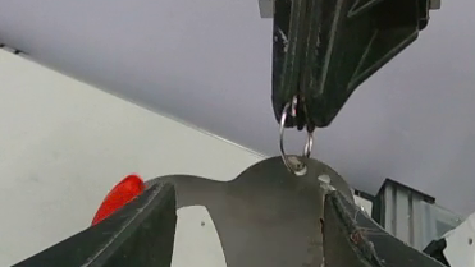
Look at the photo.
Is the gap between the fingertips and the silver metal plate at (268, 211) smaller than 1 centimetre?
no
